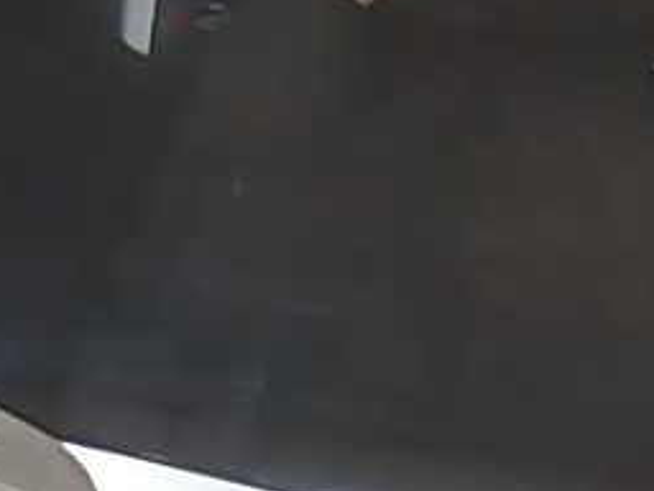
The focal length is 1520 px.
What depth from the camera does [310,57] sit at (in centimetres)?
42.9

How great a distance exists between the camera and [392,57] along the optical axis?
0.42 m

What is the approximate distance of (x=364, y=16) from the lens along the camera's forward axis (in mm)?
428

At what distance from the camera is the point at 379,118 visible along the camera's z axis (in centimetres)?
42.2

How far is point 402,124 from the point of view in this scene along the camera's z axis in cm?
42.0

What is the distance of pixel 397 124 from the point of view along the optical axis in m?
0.42

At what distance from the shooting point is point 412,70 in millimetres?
420

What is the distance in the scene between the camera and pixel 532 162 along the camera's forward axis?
1.351 feet

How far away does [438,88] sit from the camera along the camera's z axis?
16.56 inches
